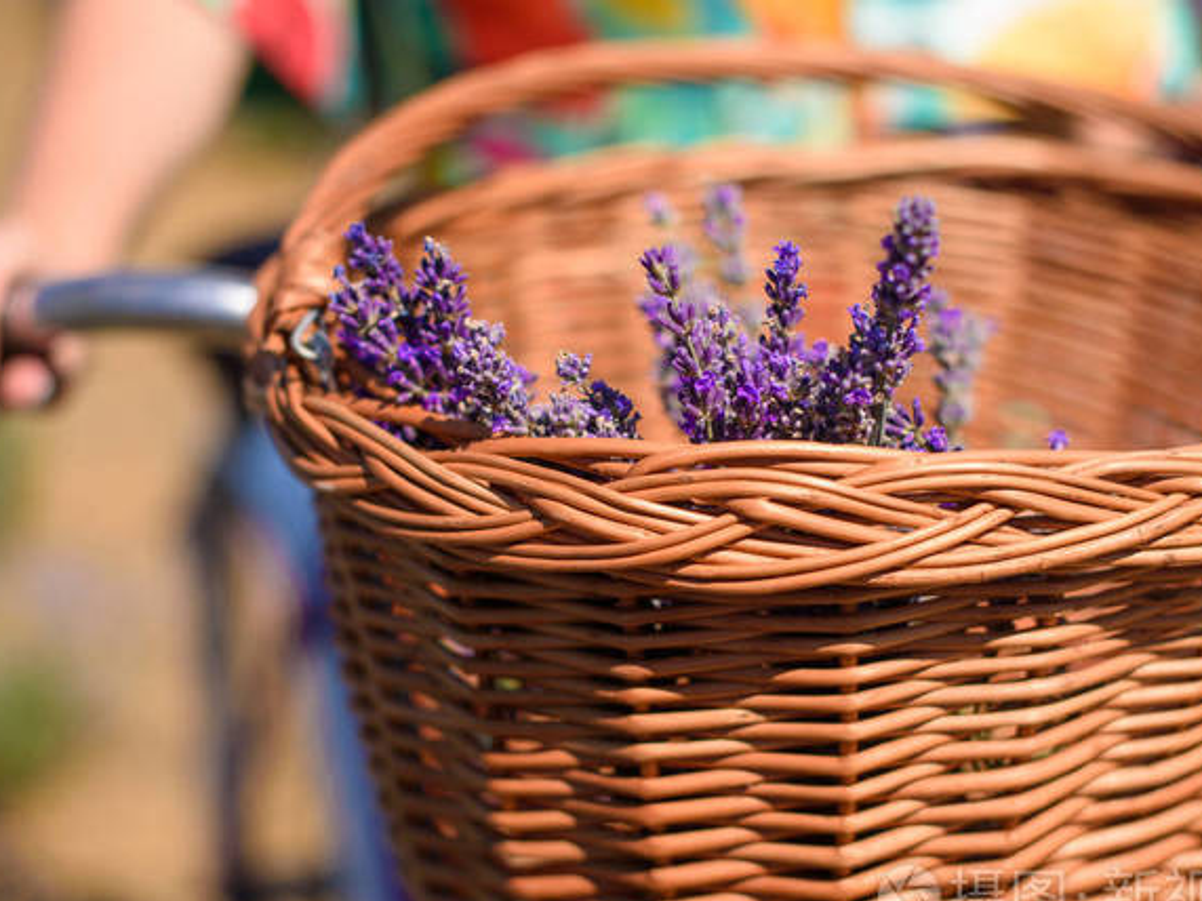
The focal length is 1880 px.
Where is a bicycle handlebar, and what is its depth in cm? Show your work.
Location: (137, 304)
Edge pixels: (5, 308), (255, 302)
Size in pixels = √((255 − 5)² + (308 − 302)²) = 250 px
True size ≈ 10.4 cm
Depth = focal length × true size / size in pixels = 1880 × 10.4 / 250 = 78.2 cm
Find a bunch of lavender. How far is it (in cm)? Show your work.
Location: (451, 348)
Edge pixels: (335, 281), (634, 434)
Size in pixels = √((634 − 335)² + (434 − 281)²) = 336 px
True size ≈ 11.1 cm
Depth = focal length × true size / size in pixels = 1880 × 11.1 / 336 = 62.1 cm
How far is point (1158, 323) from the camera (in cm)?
87.6
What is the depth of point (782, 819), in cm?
61.1
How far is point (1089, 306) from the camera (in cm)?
88.4
